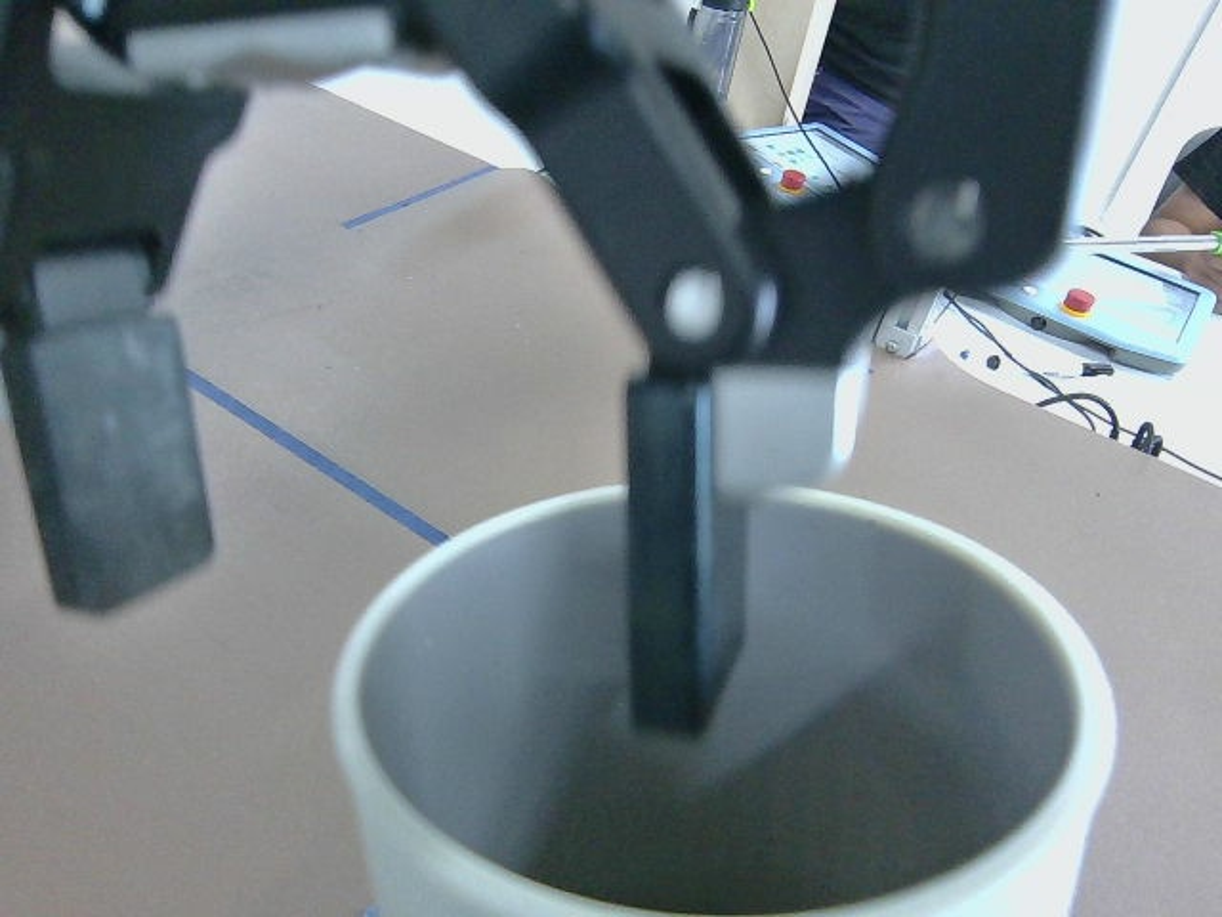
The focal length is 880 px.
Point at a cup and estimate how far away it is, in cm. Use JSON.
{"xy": [905, 749], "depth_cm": 12.4}
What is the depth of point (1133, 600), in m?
0.520
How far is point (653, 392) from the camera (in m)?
0.088
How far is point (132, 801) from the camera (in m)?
0.341
